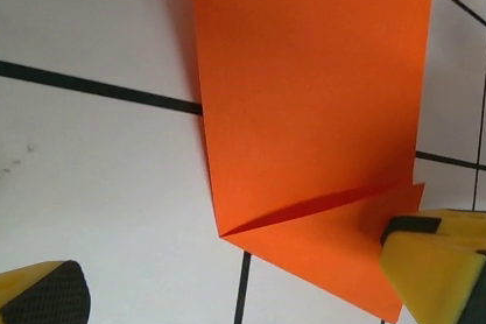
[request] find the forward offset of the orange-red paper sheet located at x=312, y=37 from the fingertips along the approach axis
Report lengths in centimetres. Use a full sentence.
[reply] Counting only the direction the gripper points, the orange-red paper sheet is ahead of the jaw tips by 8.9 cm.
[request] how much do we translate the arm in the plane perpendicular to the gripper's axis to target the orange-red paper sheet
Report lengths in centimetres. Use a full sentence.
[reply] Centering the claw on the orange-red paper sheet means moving it 0.2 cm right and 2.5 cm up.
